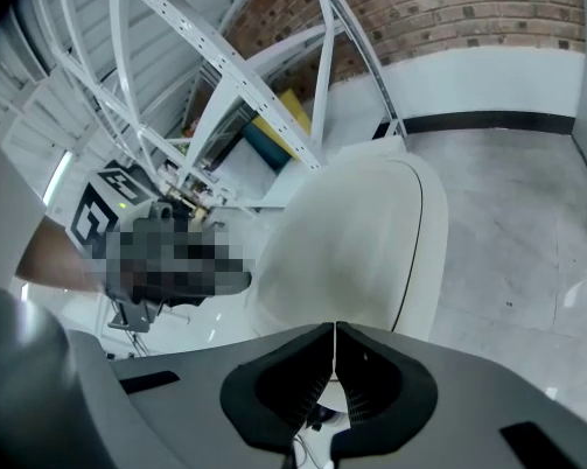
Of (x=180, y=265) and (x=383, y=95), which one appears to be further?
(x=383, y=95)

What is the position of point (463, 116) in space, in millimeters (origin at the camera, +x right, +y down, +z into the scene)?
(707, -539, 457)

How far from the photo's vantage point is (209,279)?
160mm

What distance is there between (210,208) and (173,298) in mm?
2695

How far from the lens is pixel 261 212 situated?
53.02 inches

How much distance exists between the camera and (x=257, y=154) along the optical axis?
85.5cm

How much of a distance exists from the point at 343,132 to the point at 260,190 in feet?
1.646

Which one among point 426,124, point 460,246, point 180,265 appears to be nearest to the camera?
point 180,265

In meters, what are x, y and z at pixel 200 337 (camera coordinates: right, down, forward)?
(-0.694, 0.720, 1.130)

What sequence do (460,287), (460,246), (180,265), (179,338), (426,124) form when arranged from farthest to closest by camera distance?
(179,338) → (426,124) → (460,246) → (460,287) → (180,265)

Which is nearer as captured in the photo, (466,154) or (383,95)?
(466,154)

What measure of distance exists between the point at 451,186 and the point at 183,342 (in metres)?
2.012

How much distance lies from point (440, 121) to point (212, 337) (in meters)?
1.747

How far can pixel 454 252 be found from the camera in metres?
0.375

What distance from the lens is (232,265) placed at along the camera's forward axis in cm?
19.2

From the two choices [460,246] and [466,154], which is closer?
[460,246]

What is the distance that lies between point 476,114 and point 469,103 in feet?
0.202

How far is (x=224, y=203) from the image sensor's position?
1.510 meters

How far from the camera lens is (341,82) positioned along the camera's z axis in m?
0.723

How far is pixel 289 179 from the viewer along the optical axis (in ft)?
2.793

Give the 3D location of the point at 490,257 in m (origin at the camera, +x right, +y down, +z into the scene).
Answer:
(0.523, 0.062, 0.291)

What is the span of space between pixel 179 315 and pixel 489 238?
222.4 cm

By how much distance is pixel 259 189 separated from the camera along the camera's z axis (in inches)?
35.14
